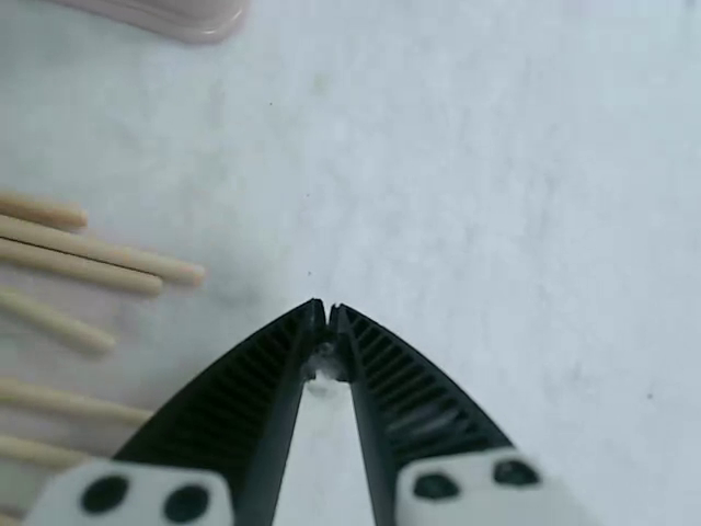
Tell me the distance from the viewpoint to pixel (215, 436).
approx. 3.5 inches
Tell me the distance from the viewpoint to pixel (474, 75).
approx. 9.4 inches
Tell me the distance from the viewpoint to pixel (401, 421).
approx. 3.7 inches
